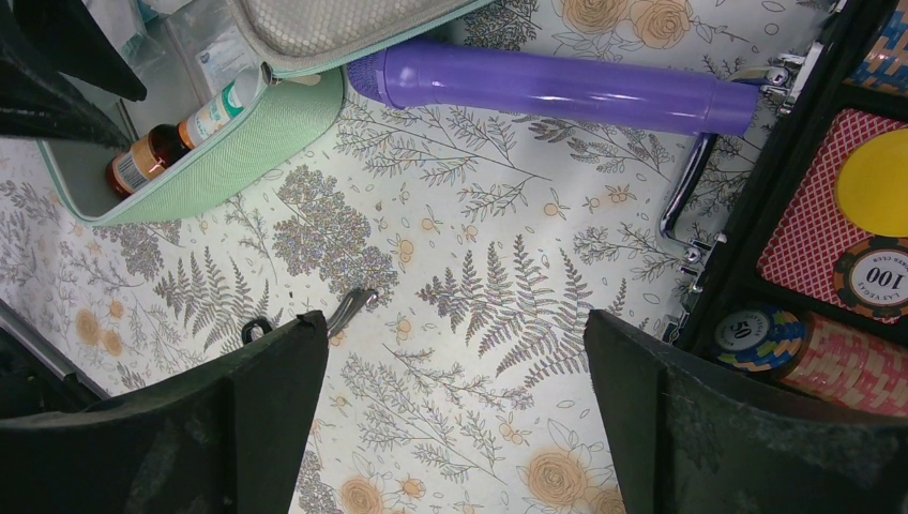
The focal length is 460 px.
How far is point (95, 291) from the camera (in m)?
0.48
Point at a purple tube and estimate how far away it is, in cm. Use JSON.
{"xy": [557, 86], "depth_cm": 25.3}
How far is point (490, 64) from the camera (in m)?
0.26
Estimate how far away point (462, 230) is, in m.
0.32
